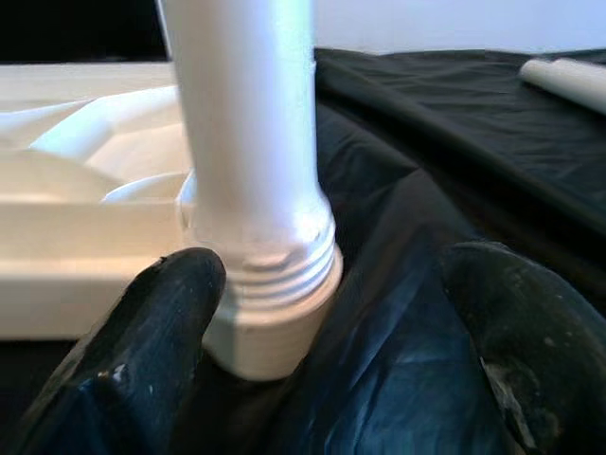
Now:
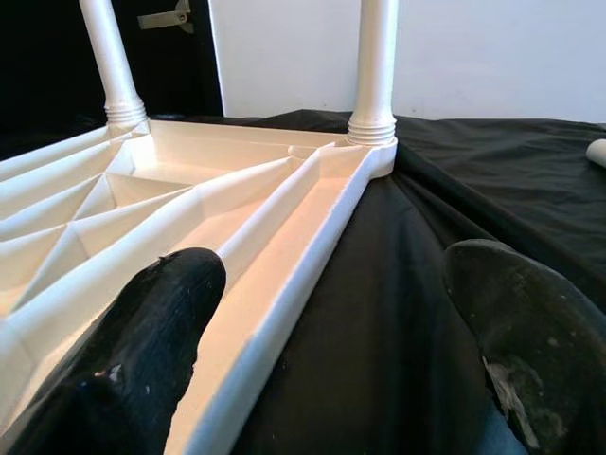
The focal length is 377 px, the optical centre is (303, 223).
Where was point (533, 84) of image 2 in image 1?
[472, 17]
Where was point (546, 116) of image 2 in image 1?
[485, 48]
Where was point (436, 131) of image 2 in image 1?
[383, 62]
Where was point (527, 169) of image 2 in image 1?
[469, 89]
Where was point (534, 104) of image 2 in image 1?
[473, 37]
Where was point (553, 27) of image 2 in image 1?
out of view
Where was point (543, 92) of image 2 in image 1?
[482, 25]
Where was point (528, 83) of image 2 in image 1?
[468, 16]
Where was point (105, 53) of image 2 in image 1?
out of view
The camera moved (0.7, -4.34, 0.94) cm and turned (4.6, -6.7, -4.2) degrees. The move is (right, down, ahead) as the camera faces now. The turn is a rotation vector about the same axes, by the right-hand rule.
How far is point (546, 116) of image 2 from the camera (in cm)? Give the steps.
Same point in image 1: (485, 48)
Lens distortion: small
Corrected for the turn = (485, 48) rotated by (-4.6, 6.7, 4.2) degrees = (548, 89)
Disparity in y = 89 - 116 = -27 px
Pixels from centre = 89 - 223 = -134 px
Depth = (focal length × move down - pixels from centre × move ahead) / disparity = (377 × (-4.34) - (-134) × 0.94) / (-27) = (-1636.18 - (-125.96)) / (-27) = -1510.22 / (-27) = 55.9 cm
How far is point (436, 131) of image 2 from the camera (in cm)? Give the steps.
Same point in image 1: (383, 62)
Lens distortion: small
Corrected for the turn = (383, 62) rotated by (-4.6, 6.7, 4.2) degrees = (438, 100)
Disparity in y = 100 - 131 = -31 px
Pixels from centre = 100 - 223 = -123 px
Depth = (focal length × move down - pixels from centre × move ahead) / disparity = (377 × (-4.34) - (-123) × 0.94) / (-31) = (-1636.18 - (-115.62)) / (-31) = -1520.56 / (-31) = 49.1 cm
